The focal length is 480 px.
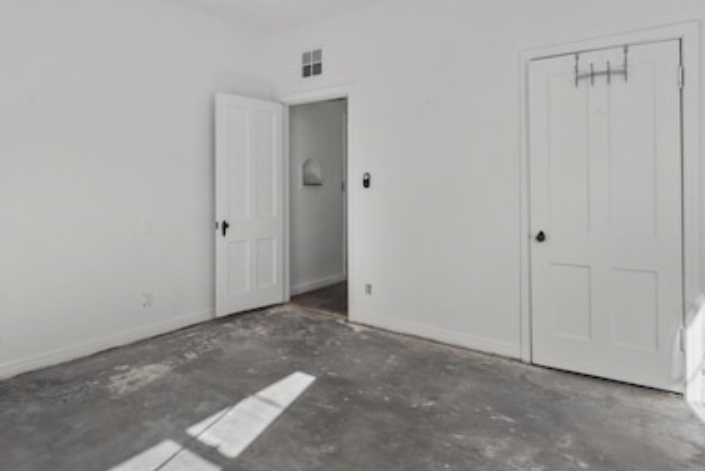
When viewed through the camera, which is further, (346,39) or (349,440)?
(346,39)

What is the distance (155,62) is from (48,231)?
1.73m

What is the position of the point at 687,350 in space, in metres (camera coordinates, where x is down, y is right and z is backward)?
(0.67, 2.02, -3.36)

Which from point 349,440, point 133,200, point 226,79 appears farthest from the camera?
point 226,79

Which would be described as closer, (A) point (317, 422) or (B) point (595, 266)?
(A) point (317, 422)

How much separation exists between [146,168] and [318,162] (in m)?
2.57

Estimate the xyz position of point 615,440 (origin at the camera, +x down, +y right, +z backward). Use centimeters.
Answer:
(103, 132, -283)

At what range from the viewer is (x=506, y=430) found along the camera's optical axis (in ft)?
9.42

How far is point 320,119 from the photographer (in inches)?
241

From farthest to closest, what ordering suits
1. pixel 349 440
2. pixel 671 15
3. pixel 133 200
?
pixel 133 200 > pixel 671 15 > pixel 349 440

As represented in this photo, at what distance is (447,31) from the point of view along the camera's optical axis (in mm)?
3986

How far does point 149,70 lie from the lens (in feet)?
12.9

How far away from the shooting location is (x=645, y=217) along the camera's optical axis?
3391mm

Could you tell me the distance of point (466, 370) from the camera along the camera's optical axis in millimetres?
3703

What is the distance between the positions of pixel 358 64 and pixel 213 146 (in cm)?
163

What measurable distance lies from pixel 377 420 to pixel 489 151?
2.20 m

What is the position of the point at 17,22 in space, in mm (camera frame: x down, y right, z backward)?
(-1527, -2417, -3009)

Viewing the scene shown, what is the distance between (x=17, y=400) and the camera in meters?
2.87

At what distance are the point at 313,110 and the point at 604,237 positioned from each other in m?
3.67

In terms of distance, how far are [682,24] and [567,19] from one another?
662 millimetres

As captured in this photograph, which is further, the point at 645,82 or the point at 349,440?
the point at 645,82

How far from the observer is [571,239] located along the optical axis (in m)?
3.64

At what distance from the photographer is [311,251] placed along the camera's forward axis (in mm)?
6161
